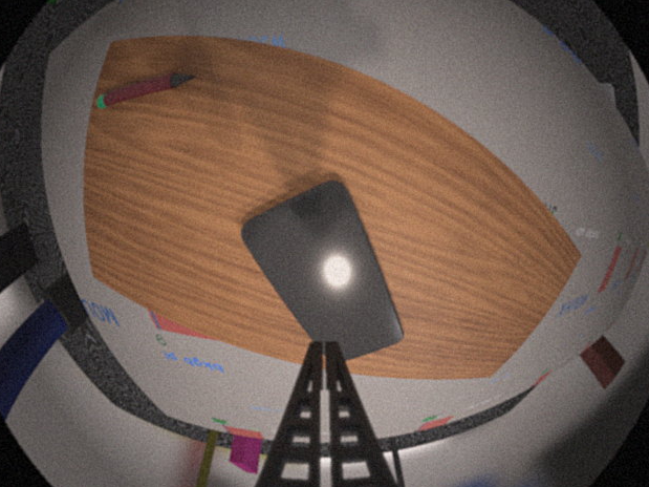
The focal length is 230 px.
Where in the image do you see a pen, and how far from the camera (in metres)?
[143, 88], 0.083 metres

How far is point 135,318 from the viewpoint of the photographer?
0.565 feet

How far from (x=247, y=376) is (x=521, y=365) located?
448 millimetres

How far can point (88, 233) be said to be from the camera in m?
0.130

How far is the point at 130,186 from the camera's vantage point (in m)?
0.118

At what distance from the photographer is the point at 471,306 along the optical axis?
0.173 m

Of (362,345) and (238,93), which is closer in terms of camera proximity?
(238,93)

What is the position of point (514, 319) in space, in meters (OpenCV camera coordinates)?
(0.224, 0.090, 0.190)

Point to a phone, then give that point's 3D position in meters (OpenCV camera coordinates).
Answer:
(325,270), at (0.001, 0.017, 0.140)

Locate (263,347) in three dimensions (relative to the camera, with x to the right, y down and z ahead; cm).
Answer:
(-5.4, 9.3, 18.2)

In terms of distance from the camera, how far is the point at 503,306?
17.8 cm

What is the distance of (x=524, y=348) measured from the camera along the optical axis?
0.747 ft

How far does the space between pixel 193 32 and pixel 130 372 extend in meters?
0.440

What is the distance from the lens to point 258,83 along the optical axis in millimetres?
100

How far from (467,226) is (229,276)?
17.4 cm

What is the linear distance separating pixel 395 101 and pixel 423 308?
15.2 centimetres

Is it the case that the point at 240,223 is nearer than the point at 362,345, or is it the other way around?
the point at 240,223

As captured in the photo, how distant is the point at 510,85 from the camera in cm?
9.5
